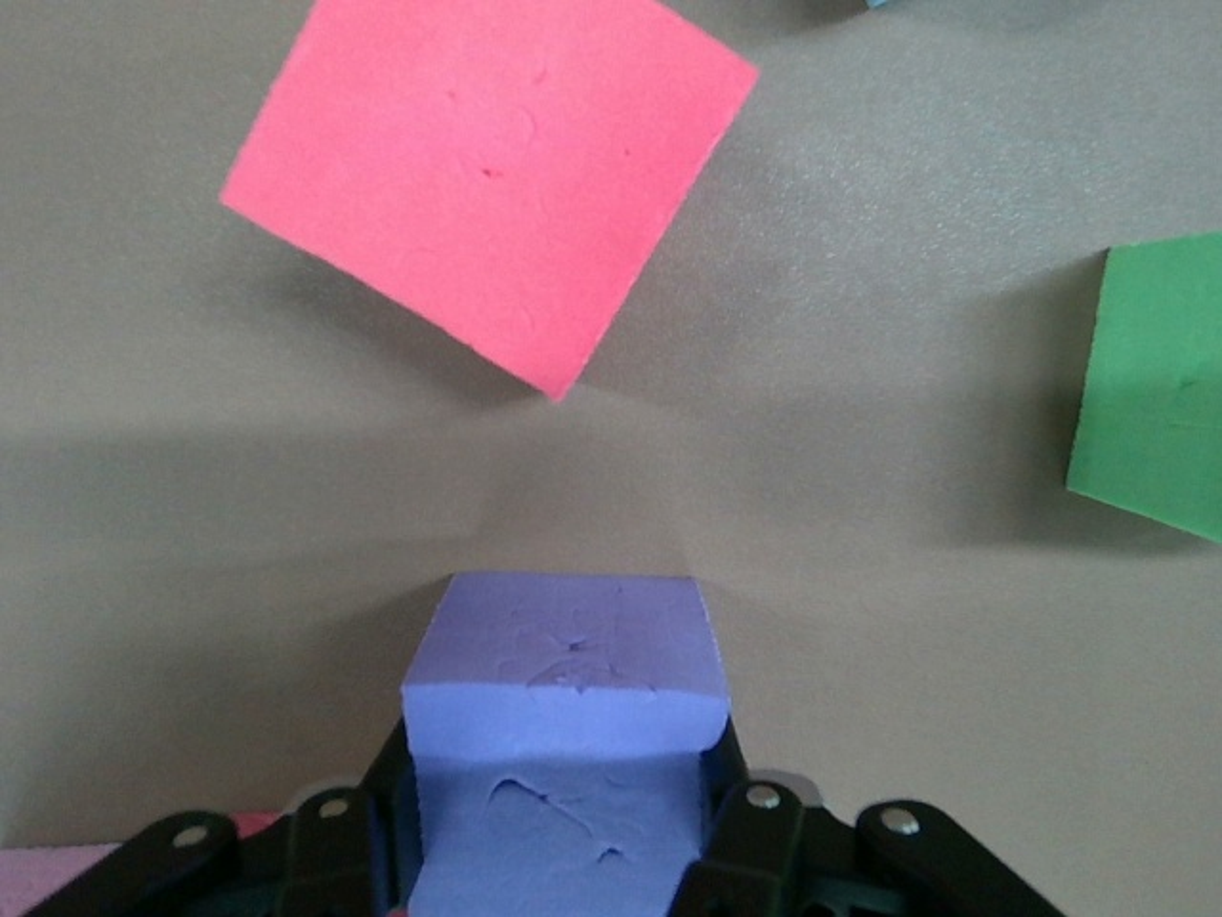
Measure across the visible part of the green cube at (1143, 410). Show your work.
Physical size ≈ 6.0 cm
Edge pixels: (1143, 243), (1143, 514)
Size in the image = 514 - 243 = 271 px
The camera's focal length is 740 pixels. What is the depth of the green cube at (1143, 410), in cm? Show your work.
Distance = focal length · physical size / size in the image = 740 · 6.0 / 271 = 16.4 cm
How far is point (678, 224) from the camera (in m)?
0.171
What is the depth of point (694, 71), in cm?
10.9
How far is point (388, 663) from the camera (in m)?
0.188
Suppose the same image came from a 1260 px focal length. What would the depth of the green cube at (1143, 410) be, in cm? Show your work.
Distance = focal length · physical size / size in the image = 1260 · 6.0 / 271 = 27.9 cm
